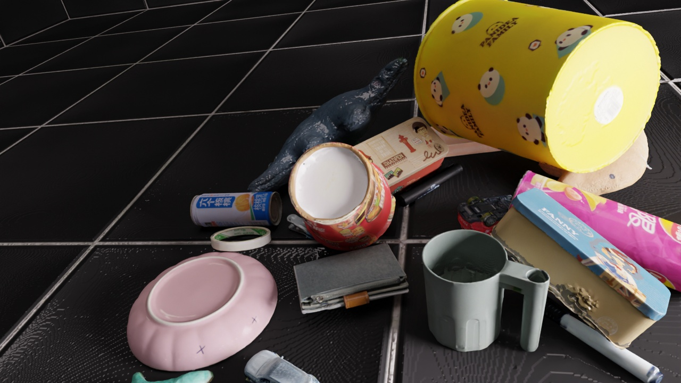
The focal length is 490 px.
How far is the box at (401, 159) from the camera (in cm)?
78.4
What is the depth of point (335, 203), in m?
0.600
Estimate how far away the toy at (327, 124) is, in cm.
86.0
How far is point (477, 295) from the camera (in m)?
0.466
